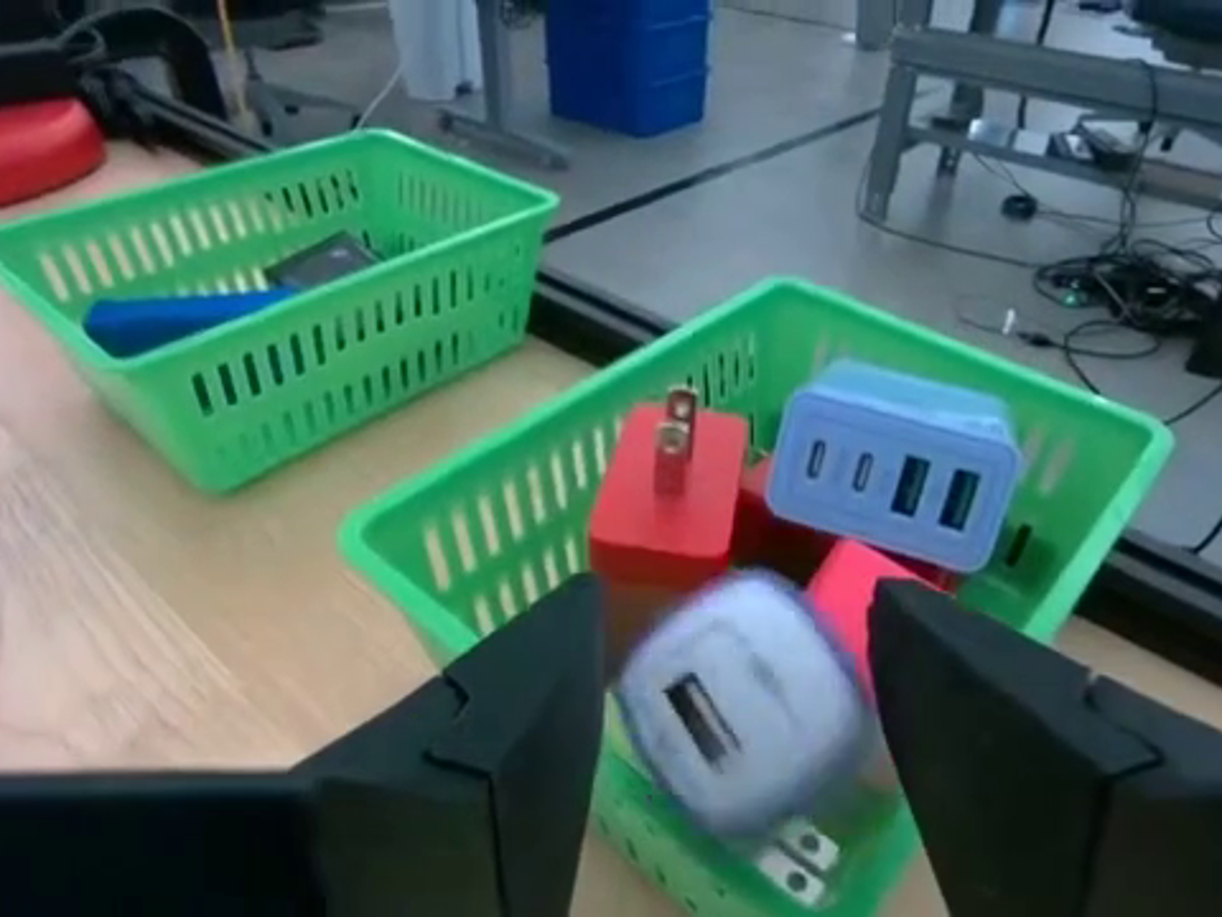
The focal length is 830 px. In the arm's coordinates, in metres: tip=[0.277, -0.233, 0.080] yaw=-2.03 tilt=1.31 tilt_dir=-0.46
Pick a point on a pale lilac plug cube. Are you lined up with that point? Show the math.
Pale lilac plug cube: at (726, 694)
Spot straight below the gripper: (725, 706)
Error right in the picture ≈ 0.000 m
Error up in the picture ≈ 0.002 m
Picture right, in the arm's axes = (cos(yaw), sin(yaw)) = (cos(-2.03), sin(-2.03)) = (-0.443, -0.896)
Picture up, in the arm's axes = (-sin(yaw), cos(yaw)) = (0.896, -0.443)
Move = error right × picture right + error up × picture up = 0.000 × (-0.443, -0.896) + 0.002 × (0.896, -0.443) = (0.002, -0.001) m
New position = tip + move = (0.277, -0.233) + (0.002, -0.001) = (0.279, -0.234) m
Length of the move = √(0.002² + (-0.001)²) = 0.002 m
Lined up (within 0.02 m)? 0.002 < 0.02, so yes
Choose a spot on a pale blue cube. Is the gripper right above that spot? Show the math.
Pale blue cube: at (894, 472)
Spot straight below the gripper: (725, 706)
Error right in the picture ≈ 0.038 m
Error up in the picture ≈ 0.054 m
Picture right, in the arm's axes = (cos(yaw), sin(yaw)) = (cos(-2.03), sin(-2.03)) = (-0.443, -0.896)
Picture up, in the arm's axes = (-sin(yaw), cos(yaw)) = (0.896, -0.443)
Move = error right × picture right + error up × picture up = 0.038 × (-0.443, -0.896) + 0.054 × (0.896, -0.443) = (0.032, -0.058) m
New position = tip + move = (0.277, -0.233) + (0.032, -0.058) = (0.309, -0.291) m
Length of the move = √(0.032² + (-0.058)²) = 0.066 m
Lined up (within 0.02 m)? 0.066 ≥ 0.02, so no
